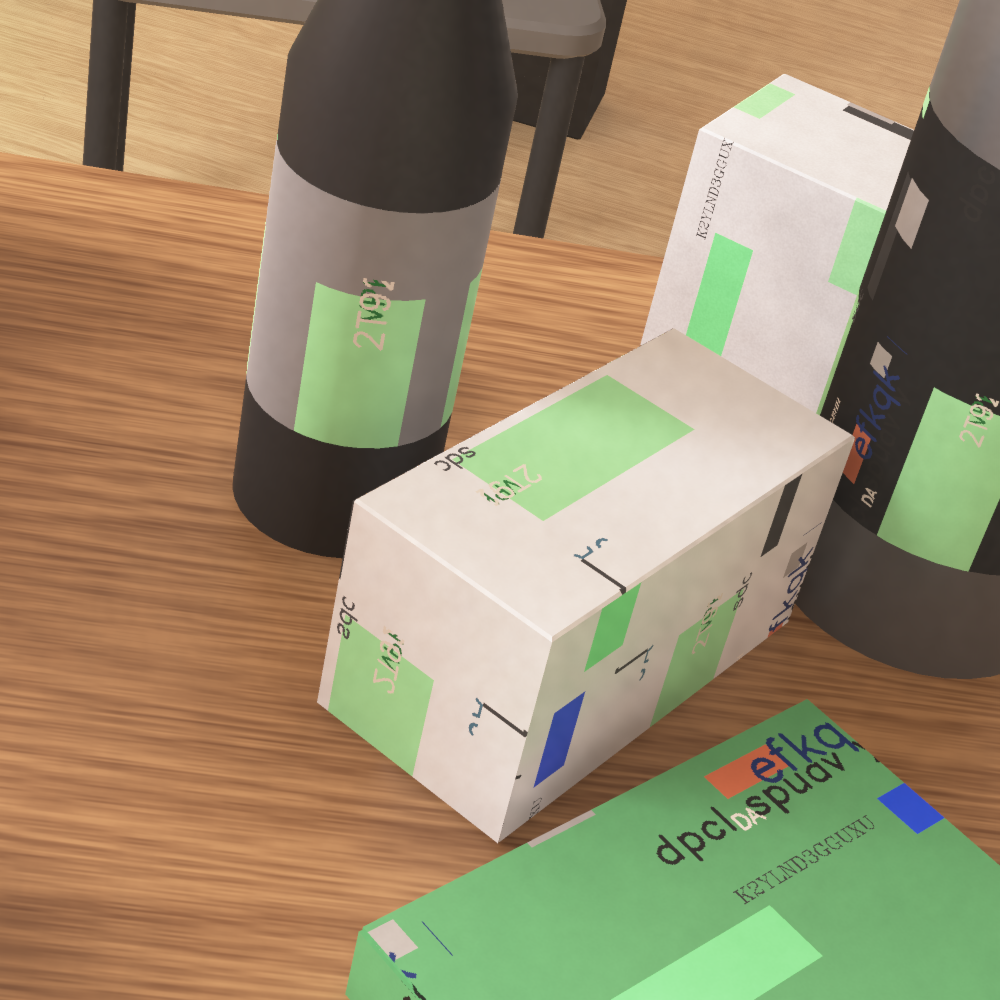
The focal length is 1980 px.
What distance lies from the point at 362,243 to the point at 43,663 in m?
0.137

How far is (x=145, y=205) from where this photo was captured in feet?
2.305

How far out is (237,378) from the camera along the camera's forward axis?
0.630 metres

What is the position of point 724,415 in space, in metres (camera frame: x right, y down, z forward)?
(0.061, -0.023, 0.538)

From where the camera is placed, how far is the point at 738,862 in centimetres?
47.3

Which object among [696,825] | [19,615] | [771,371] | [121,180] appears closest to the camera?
[696,825]

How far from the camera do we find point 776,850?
47.9 centimetres

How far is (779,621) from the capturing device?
1.893 feet

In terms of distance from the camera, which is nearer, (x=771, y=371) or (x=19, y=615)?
(x=19, y=615)

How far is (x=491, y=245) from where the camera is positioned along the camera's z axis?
72.5 centimetres

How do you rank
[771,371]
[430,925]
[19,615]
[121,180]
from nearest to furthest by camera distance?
[430,925]
[19,615]
[771,371]
[121,180]

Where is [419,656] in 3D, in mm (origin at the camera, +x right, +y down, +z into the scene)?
(-20, 38, 486)

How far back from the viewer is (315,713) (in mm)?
519

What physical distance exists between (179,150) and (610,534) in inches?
74.48

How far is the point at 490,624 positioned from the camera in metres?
0.464

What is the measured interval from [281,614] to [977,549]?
0.634 feet

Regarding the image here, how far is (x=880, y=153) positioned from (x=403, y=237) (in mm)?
210

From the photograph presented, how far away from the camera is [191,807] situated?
0.486m

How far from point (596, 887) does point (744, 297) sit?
260 millimetres

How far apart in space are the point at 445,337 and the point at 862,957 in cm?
19.5

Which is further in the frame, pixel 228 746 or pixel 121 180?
pixel 121 180

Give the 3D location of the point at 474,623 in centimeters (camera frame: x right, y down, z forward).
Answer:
(-0.6, 2.9, 46.8)
